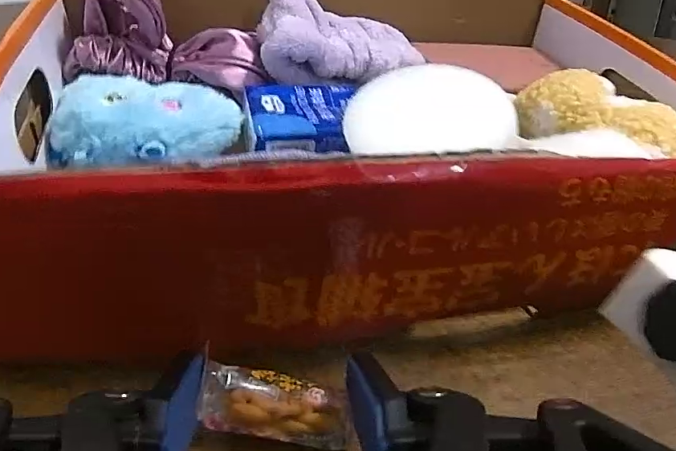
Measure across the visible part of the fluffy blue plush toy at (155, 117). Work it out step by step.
True span ~ 8.5 cm
Edge pixels: (49, 121), (242, 114)
Apparent span = sqrt((242 - 49)**2 + (121 - 114)**2) = 193 px
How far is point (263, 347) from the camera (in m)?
0.188
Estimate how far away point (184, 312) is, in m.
0.171
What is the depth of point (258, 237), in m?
0.158
